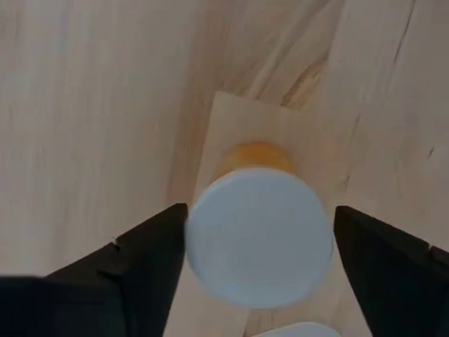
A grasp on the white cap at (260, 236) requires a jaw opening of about 4.4 centimetres.
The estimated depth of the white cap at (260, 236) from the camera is 9.1 centimetres.
